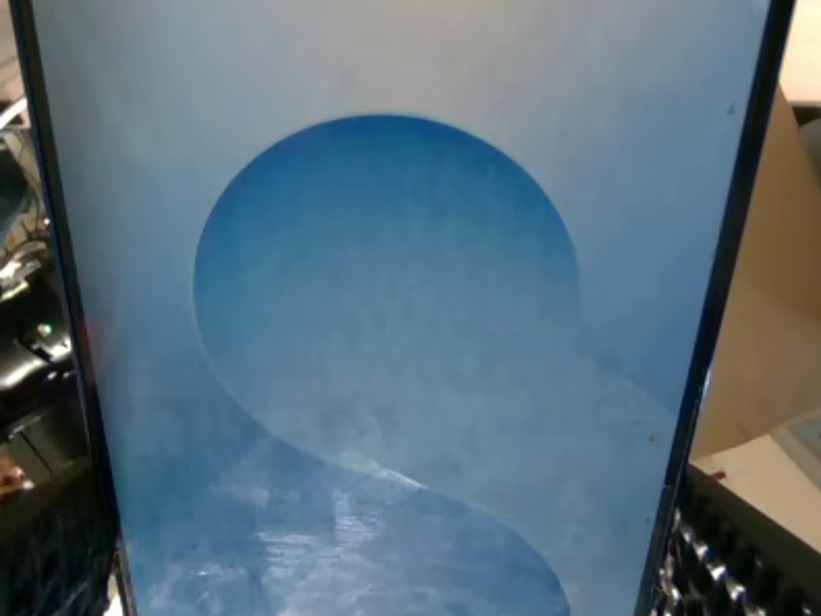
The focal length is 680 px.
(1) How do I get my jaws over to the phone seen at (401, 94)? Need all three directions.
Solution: right by 2mm / up by 57mm / back by 1mm
